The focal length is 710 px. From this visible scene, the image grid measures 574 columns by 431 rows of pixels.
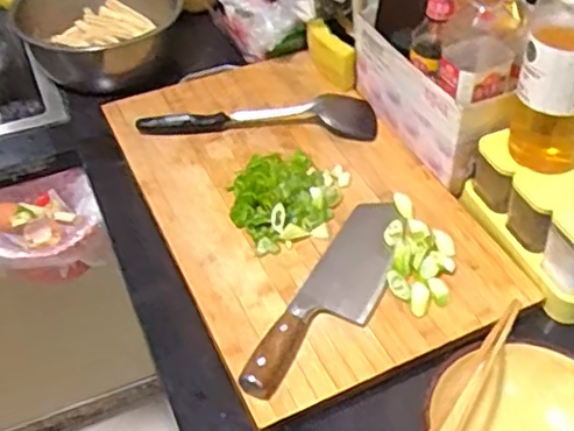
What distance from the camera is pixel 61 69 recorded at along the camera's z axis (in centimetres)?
98.8

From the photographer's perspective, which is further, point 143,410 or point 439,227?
point 143,410

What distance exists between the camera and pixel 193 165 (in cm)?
89.5

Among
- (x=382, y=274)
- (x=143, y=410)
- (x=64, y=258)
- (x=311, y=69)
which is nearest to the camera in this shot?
(x=382, y=274)

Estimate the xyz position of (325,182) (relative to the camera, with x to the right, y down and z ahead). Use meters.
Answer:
(0.046, -0.040, 0.847)

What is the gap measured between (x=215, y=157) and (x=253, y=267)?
0.182 meters

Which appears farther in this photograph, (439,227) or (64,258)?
(64,258)

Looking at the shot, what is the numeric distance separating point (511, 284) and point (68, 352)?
2.855 ft

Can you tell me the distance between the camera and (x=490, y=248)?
2.597ft

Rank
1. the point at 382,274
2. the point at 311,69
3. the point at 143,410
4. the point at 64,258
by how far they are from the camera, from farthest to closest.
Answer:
the point at 143,410 > the point at 311,69 > the point at 64,258 > the point at 382,274

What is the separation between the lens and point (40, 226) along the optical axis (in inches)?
37.16

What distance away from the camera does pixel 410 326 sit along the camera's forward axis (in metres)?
0.725

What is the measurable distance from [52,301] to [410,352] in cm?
77.4

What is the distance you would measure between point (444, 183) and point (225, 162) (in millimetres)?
272

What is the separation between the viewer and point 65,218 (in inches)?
37.48

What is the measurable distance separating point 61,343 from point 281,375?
2.479 ft

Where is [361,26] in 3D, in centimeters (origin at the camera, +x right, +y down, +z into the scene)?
(9.6, -24.3, 90.9)

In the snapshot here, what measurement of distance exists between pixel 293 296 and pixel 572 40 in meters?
0.391

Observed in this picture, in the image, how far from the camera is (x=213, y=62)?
108.4 cm

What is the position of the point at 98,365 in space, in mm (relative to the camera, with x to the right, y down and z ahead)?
(-346, 275, 1328)

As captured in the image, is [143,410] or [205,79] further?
[143,410]

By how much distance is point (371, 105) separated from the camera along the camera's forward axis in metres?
0.949

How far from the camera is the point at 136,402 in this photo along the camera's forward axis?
4.651ft
